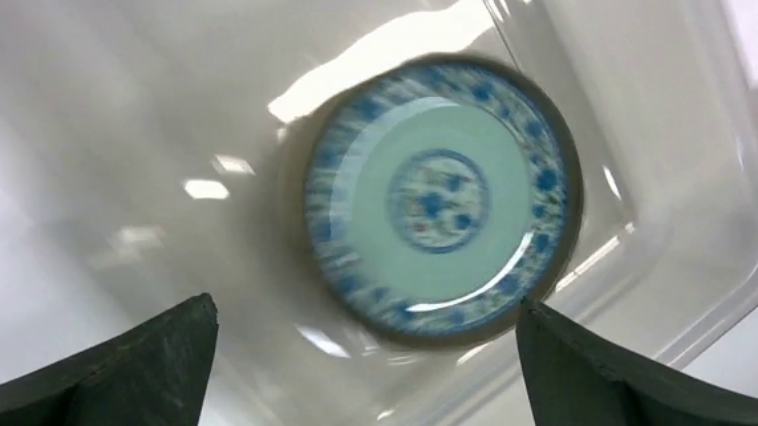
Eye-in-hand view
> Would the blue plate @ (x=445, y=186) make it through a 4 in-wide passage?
No
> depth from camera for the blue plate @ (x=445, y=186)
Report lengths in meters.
0.283 m
